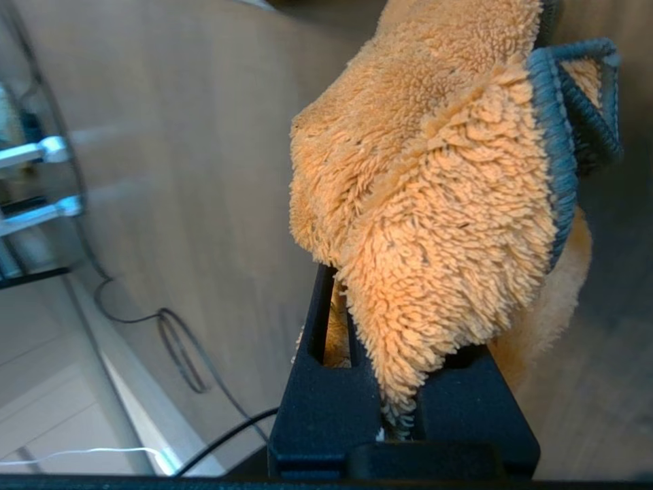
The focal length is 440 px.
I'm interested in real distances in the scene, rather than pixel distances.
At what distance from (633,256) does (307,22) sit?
0.23m

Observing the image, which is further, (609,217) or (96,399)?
(96,399)

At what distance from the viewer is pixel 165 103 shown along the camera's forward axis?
480 millimetres

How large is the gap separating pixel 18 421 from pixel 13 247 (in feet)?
2.72

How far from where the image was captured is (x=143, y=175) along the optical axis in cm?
62.8

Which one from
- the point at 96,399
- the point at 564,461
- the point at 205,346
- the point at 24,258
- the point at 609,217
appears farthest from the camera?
the point at 96,399

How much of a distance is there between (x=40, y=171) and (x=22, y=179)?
0.13 m

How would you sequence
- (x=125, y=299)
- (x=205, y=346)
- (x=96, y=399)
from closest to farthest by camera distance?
(x=205, y=346), (x=125, y=299), (x=96, y=399)

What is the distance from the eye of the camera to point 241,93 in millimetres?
367

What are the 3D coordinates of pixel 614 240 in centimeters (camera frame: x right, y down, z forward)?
(13.6, -0.2, 19.8)

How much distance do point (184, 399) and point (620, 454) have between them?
981 mm

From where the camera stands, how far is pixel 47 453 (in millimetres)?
2021

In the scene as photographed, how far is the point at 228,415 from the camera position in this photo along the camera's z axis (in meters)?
0.81

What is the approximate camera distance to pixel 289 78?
315 mm

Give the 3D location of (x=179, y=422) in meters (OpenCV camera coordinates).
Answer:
(-0.408, 0.497, 1.220)

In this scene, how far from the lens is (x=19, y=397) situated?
6.235 feet

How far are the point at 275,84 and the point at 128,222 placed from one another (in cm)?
56.7

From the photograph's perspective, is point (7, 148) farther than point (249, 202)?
Yes

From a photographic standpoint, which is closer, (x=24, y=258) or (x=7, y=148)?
(x=7, y=148)

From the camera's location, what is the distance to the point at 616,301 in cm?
20.9

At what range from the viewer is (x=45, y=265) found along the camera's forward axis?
1.72 m

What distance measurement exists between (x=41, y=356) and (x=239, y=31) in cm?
205.4

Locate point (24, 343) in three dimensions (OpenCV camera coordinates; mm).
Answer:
(-1263, 412, 1847)
